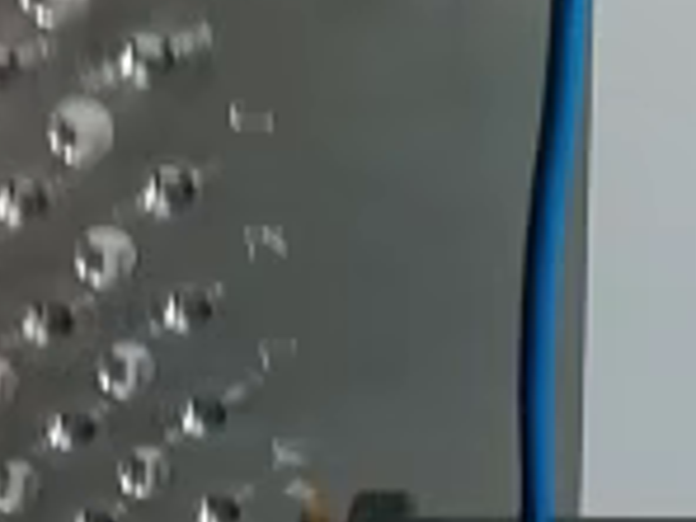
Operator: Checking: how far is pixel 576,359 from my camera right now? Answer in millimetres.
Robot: Roughly 233 mm from the viewpoint.
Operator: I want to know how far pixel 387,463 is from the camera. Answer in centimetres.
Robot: That's 23.6 cm.
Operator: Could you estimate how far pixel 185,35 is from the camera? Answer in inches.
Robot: Around 7.8 in.
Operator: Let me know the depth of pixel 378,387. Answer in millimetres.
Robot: 229 mm, roughly.
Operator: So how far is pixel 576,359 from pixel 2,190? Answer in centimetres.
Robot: Roughly 9.2 cm.
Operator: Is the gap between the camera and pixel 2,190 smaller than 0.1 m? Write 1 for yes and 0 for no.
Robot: 0
